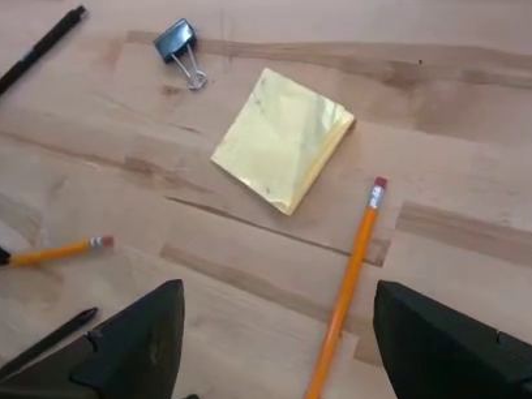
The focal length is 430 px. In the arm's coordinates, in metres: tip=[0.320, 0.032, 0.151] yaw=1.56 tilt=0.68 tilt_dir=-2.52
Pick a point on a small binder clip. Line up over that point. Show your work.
Small binder clip: pixel (179, 44)
Going straight down, the gripper lands at: (381, 302)
Error right in the picture ~ -0.141 m
Error up in the picture ~ 0.198 m
Picture right, in the arm's axes = (cos(yaw), sin(yaw)) = (cos(1.56), sin(1.56)) = (0.011, 1.000)
Picture up, in the arm's axes = (-sin(yaw), cos(yaw)) = (-1.000, 0.011)
Move = error right * picture right + error up * picture up = -0.141 * (0.011, 1.000) + 0.198 * (-1.000, 0.011) = (-0.200, -0.139) m
Target = tip + move = (0.320, 0.032) + (-0.200, -0.139) = (0.120, -0.107) m
Distance to move = sqrt((-0.200)**2 + (-0.139)**2) = 0.244 m
Lined up already (within 0.02 m)? 0.244 >= 0.02, so no
